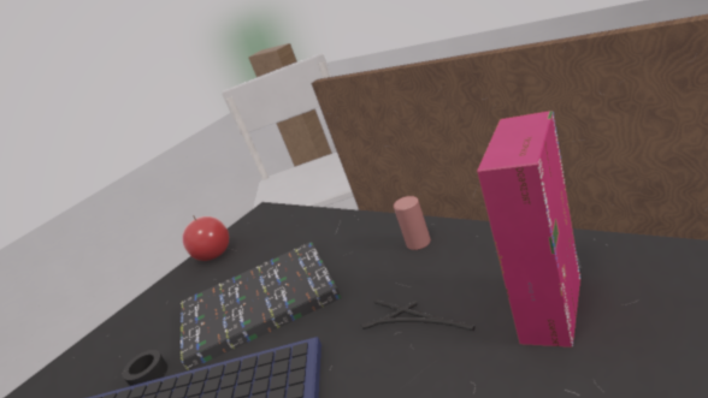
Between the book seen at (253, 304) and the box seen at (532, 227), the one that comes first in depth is the box.
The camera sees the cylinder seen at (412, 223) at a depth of 62.4 cm.
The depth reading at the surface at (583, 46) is 70.2 cm.
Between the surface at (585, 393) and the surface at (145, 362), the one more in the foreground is the surface at (585, 393).
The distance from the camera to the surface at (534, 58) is 74.8 cm.
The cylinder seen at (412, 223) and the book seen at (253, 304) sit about 21.6 cm from each other.
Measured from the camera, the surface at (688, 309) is 43.5 cm away.
